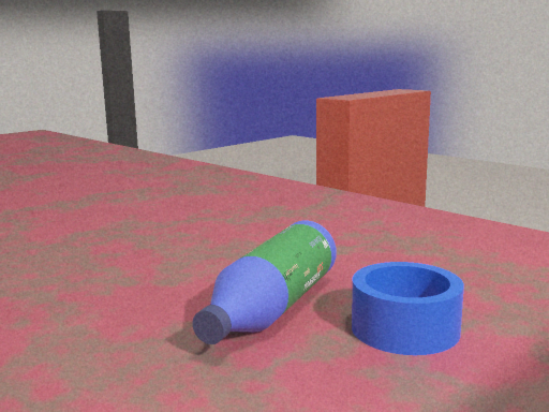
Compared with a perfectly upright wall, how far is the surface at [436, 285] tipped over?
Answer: 0°
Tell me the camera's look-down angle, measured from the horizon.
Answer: 15°
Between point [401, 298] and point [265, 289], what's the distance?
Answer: 12 cm
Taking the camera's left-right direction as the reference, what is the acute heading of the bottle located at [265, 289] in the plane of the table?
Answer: 64°
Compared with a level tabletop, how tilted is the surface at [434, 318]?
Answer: 90°
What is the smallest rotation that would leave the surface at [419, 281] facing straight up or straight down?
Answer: 90°
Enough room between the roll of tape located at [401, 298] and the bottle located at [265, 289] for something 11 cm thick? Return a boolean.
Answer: false
